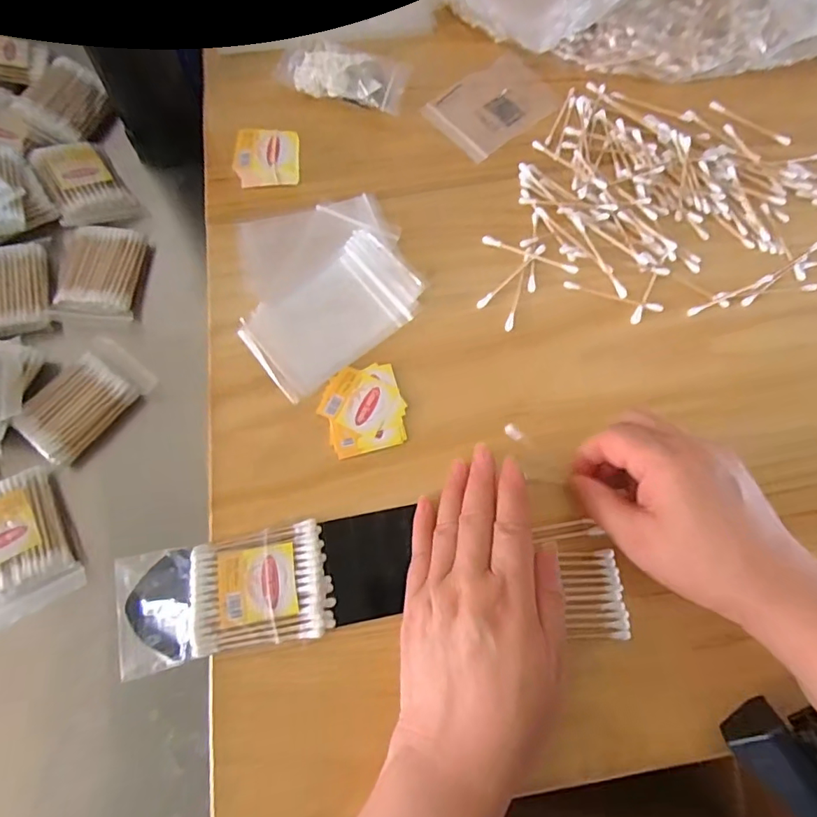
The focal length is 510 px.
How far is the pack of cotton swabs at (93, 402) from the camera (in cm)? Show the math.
Opposite edges: (33, 448), (132, 356)
Physical size ≈ 10.0 cm
Apparent size = √((132 − 33)² + (448 − 356)²) = 135 px
Depth = focal length × physical size / apparent size = 510 × 10.0 / 135 = 37.8 cm
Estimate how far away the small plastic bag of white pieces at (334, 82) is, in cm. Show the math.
Opposite edges: (281, 60), (404, 90)
Physical size ≈ 10.4 cm
Apparent size = √((404 − 281)² + (90 − 60)²) = 127 px
Depth = focal length × physical size / apparent size = 510 × 10.4 / 127 = 41.8 cm
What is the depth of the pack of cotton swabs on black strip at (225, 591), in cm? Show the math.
Opposite edges: (117, 623), (330, 578)
Physical size ≈ 12.4 cm
Apparent size = √((330 − 117)² + (623 − 578)²) = 218 px
Depth = focal length × physical size / apparent size = 510 × 12.4 / 218 = 29.0 cm
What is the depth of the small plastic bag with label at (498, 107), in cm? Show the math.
Opposite edges: (447, 138), (538, 76)
Physical size ≈ 9.4 cm
Apparent size = √((538 − 447)² + (138 − 76)²) = 110 px
Depth = focal length × physical size / apparent size = 510 × 9.4 / 110 = 43.6 cm
